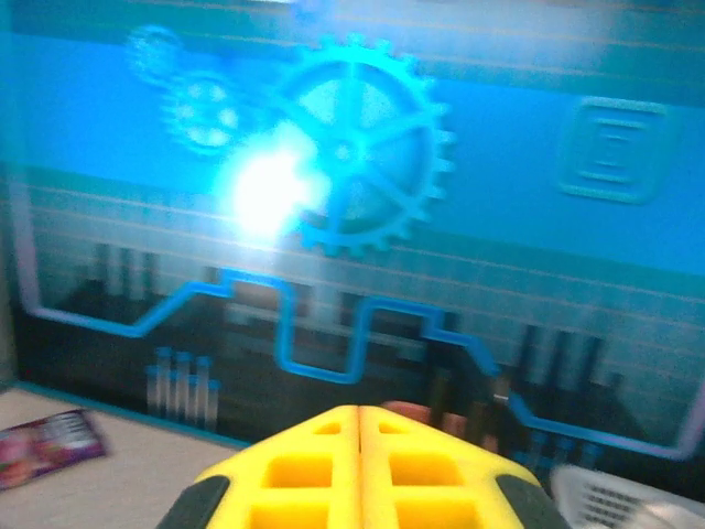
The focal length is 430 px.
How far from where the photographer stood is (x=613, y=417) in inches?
23.54

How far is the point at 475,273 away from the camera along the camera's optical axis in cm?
58.9

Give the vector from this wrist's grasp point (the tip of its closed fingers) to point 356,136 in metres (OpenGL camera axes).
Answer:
(0.002, 0.212, -0.482)

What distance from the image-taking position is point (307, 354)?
2.209 ft

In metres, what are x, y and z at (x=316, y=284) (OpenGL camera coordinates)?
(-0.056, -0.024, -0.642)

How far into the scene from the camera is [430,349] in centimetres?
63.1

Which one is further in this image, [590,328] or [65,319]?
[65,319]

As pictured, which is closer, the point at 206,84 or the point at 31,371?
the point at 206,84

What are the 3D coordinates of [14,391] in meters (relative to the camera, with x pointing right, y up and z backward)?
(-0.608, -0.220, -0.765)

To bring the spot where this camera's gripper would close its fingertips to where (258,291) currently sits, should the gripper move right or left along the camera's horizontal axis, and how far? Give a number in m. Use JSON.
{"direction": "left", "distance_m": 0.149}

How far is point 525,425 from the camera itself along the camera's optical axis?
2.063ft

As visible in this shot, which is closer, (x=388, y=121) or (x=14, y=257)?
(x=388, y=121)

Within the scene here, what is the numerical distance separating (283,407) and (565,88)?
1.991ft

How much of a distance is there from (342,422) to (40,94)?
805mm

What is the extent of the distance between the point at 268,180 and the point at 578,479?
1.997ft

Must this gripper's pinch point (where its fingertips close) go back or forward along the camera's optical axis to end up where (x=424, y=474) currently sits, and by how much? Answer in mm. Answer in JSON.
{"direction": "back", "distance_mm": 21}

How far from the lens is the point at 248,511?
57mm

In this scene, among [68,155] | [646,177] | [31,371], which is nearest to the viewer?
[646,177]

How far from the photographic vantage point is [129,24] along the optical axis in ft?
1.961

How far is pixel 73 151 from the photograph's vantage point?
0.670m

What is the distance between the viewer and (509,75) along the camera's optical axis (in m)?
0.517

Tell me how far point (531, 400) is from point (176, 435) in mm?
567

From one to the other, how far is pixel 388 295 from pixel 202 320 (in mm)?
308

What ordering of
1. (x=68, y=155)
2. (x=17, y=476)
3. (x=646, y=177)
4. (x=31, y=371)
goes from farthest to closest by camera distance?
(x=31, y=371), (x=68, y=155), (x=17, y=476), (x=646, y=177)

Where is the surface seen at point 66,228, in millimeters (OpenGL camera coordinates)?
(-477, 67, -709)

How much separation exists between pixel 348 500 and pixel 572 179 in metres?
0.566

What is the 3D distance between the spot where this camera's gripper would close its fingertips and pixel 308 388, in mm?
619
